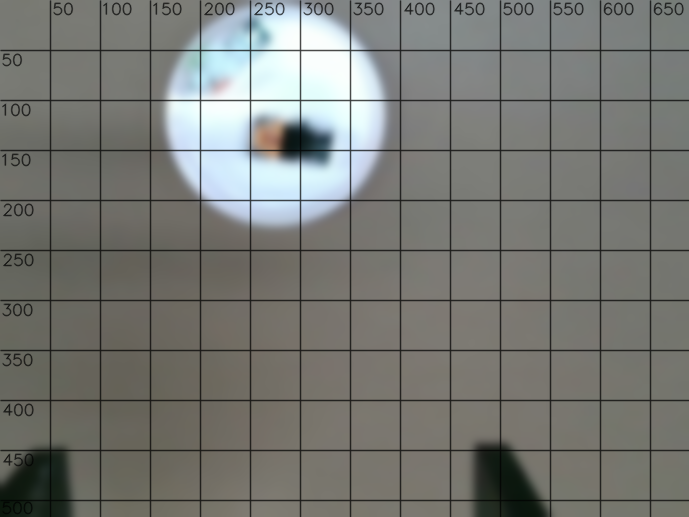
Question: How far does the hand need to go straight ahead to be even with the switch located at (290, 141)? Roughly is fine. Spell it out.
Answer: forty-four centimetres

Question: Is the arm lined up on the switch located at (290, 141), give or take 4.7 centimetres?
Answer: no

